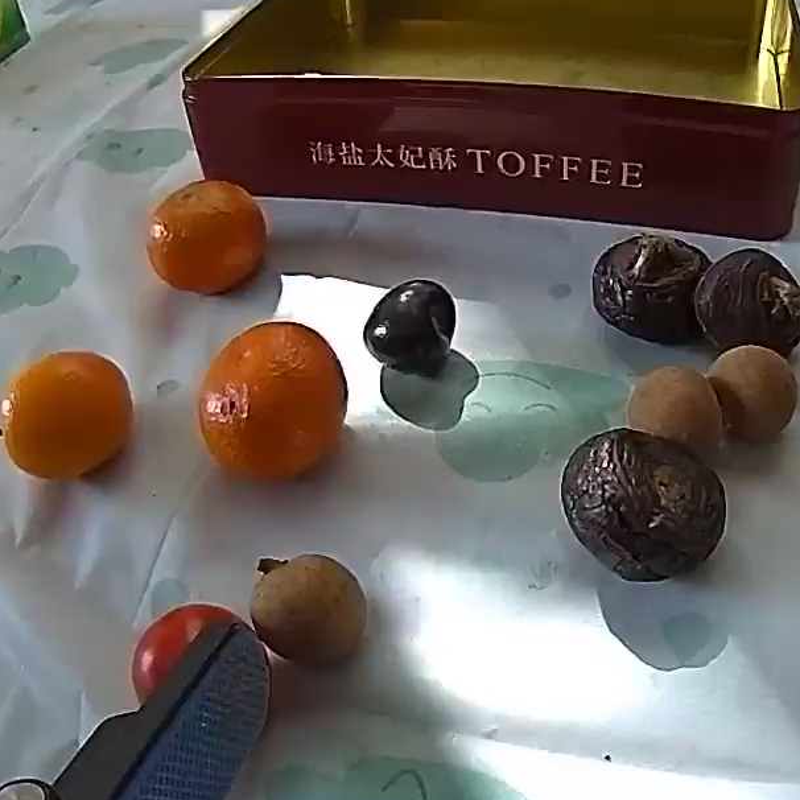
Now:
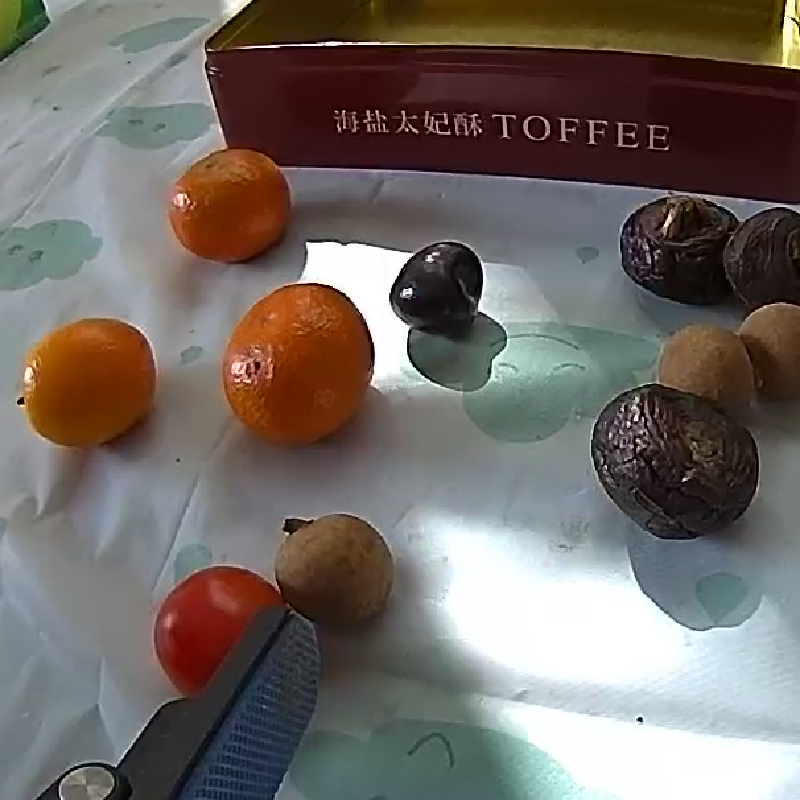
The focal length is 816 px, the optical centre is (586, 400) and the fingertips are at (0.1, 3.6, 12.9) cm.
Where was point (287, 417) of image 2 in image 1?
[261, 456]
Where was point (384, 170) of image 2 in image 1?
[360, 203]
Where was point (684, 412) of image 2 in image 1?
[653, 456]
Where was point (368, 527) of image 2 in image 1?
[342, 567]
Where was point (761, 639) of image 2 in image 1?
[727, 679]
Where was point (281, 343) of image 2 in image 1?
[256, 383]
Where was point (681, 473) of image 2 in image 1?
[649, 519]
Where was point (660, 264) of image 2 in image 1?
[631, 304]
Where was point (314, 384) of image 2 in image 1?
[289, 424]
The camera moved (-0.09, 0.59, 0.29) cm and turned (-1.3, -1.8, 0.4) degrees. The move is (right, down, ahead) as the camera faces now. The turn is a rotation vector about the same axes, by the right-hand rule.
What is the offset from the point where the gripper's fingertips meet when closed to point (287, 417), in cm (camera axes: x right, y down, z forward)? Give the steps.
Same point in image 1: (261, 456)
Lens distortion: too large to triangulate
Depth by eye ≈ 18.8 cm
Right of the camera ≈ -7.2 cm
Down from the camera ≈ 0.4 cm
Offset = (right, down, depth) − fingertips = (-7.2, 0.4, 18.8) − (0.1, 3.6, 12.9) = (-7.3, -3.2, 5.9) cm
Between the fingers? no
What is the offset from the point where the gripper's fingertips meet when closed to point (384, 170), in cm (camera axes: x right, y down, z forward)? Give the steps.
Same point in image 1: (360, 203)
Lens distortion: too large to triangulate
Depth by eye ≈ 28.6 cm
Right of the camera ≈ -7.4 cm
Down from the camera ≈ -8.5 cm
Offset = (right, down, depth) − fingertips = (-7.4, -8.5, 28.6) − (0.1, 3.6, 12.9) = (-7.5, -12.1, 15.7) cm
Between the fingers? no
